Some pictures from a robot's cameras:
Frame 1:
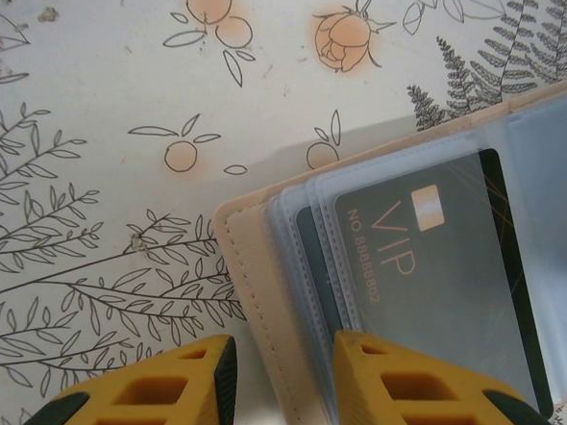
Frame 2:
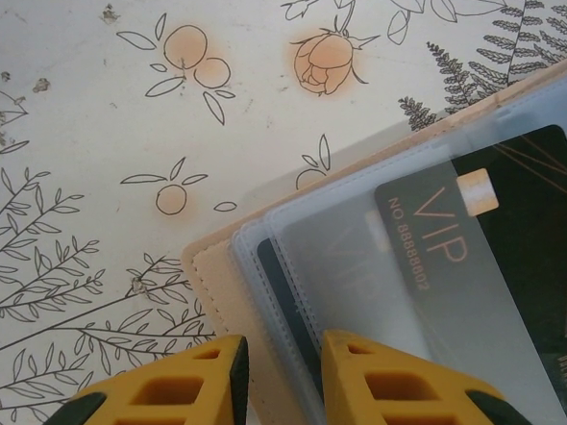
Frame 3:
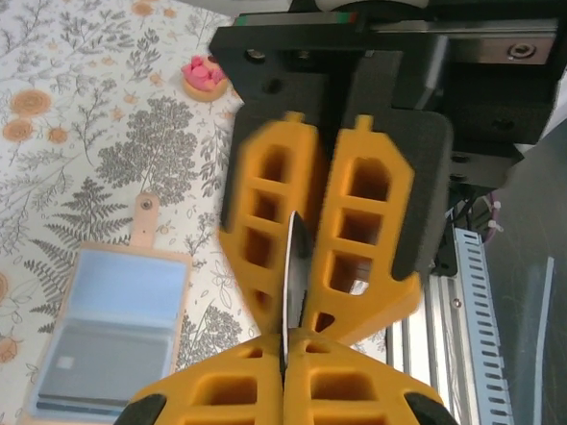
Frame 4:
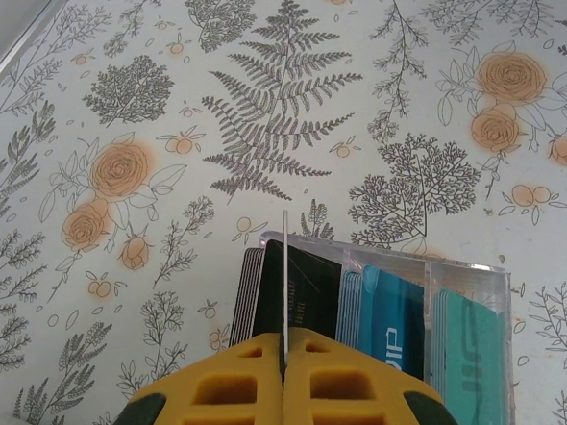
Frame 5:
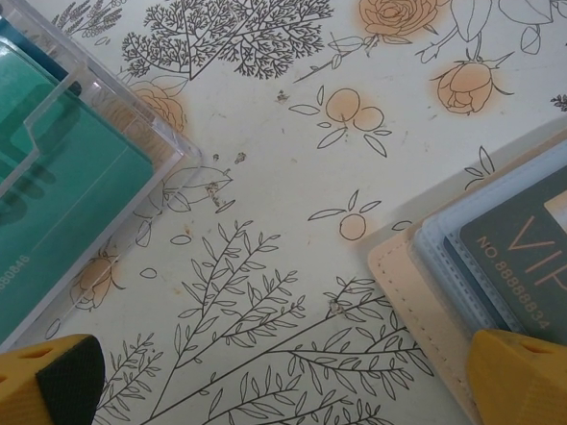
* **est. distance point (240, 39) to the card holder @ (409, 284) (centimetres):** 10.7
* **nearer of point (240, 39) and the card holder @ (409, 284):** card holder @ (409, 284)
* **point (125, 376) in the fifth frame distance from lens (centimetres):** 12.0
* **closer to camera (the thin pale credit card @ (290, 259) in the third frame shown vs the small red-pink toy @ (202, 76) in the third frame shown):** thin pale credit card
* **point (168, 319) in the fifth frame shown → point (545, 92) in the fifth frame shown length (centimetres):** 13.8
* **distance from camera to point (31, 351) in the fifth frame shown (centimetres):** 8.1
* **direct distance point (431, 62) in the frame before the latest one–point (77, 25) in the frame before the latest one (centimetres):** 26.3
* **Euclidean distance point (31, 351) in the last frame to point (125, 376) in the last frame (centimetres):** 4.6
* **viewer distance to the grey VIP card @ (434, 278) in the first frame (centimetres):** 10.4
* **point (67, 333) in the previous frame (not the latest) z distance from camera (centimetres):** 20.6
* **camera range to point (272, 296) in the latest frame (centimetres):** 11.7
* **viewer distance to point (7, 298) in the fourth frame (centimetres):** 21.6
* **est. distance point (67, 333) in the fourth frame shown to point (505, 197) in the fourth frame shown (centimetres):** 25.5
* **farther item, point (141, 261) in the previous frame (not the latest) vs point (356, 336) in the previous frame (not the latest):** point (141, 261) in the previous frame (not the latest)
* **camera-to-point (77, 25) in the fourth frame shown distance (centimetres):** 28.6
